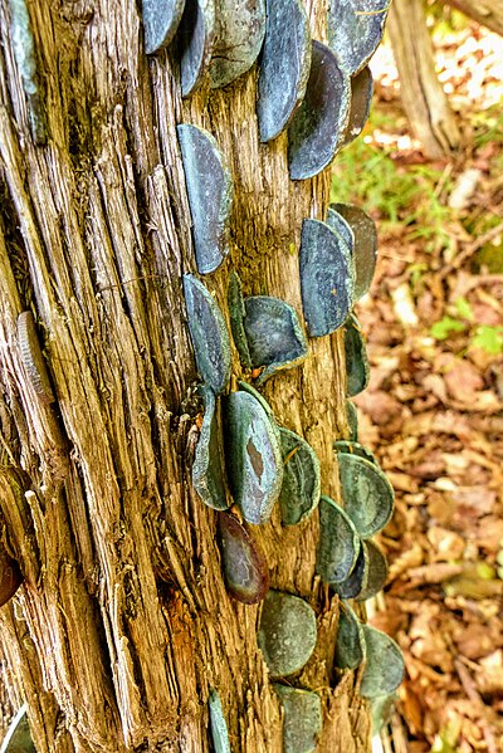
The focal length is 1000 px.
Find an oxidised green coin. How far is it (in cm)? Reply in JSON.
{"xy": [206, 195], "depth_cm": 17.2}
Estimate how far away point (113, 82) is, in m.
0.166
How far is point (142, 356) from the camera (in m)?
0.179
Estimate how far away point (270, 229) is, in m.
0.192
